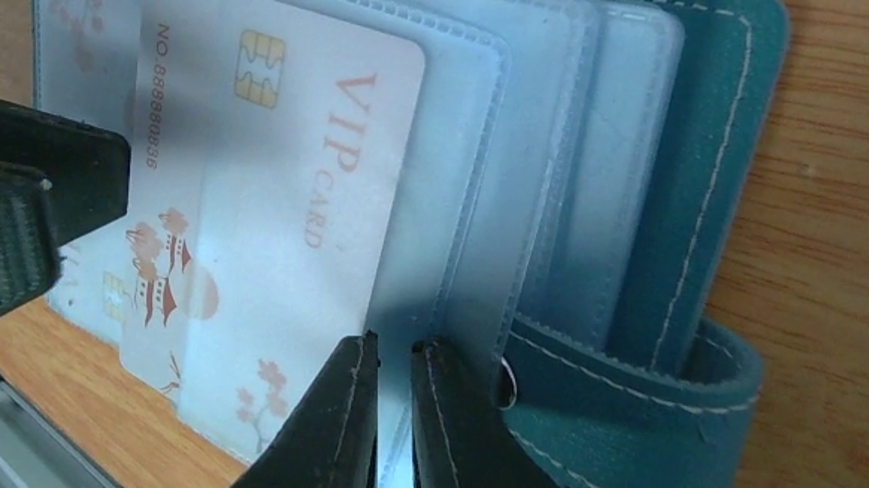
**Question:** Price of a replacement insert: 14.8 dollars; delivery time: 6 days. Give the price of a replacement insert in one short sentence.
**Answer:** A replacement insert costs 14.8 dollars.

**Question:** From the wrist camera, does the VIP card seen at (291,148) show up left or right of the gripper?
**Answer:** left

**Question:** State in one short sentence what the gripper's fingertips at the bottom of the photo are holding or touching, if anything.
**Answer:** The gripper's fingertips are at the edge of a clear plastic sleeve.

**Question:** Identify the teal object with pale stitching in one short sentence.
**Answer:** It is a card holder.

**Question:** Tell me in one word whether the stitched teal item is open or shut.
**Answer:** Open

